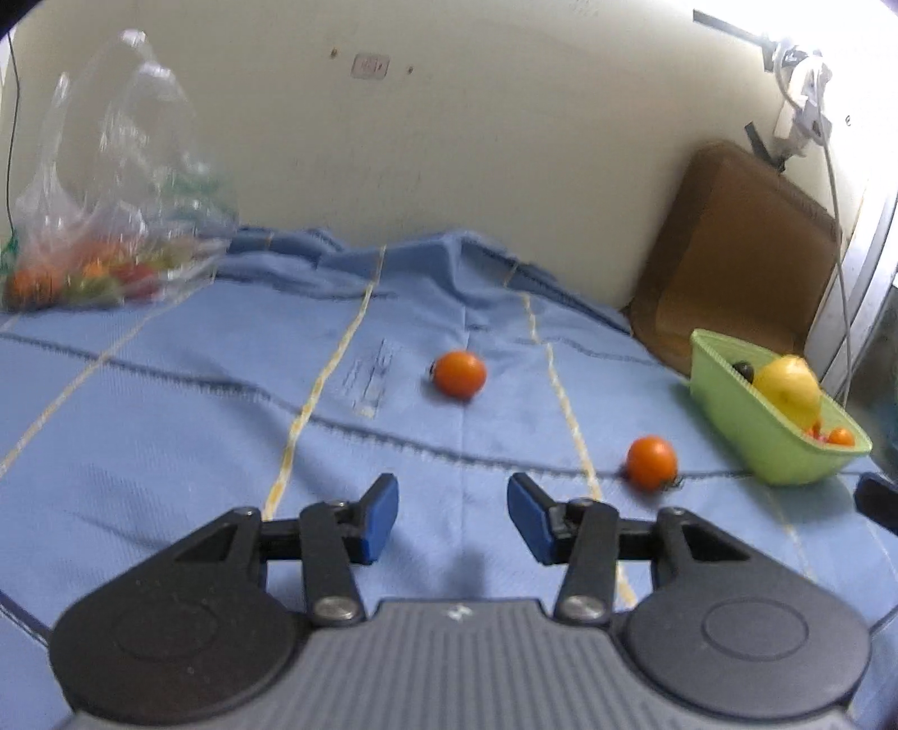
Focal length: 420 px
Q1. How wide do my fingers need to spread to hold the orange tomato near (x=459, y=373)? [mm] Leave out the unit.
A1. 30

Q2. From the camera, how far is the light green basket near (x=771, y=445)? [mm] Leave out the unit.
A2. 236

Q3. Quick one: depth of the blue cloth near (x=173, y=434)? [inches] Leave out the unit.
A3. 6.8

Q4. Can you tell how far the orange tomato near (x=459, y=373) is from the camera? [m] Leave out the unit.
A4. 0.245

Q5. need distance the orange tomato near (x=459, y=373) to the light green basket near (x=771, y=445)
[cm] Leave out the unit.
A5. 22.9

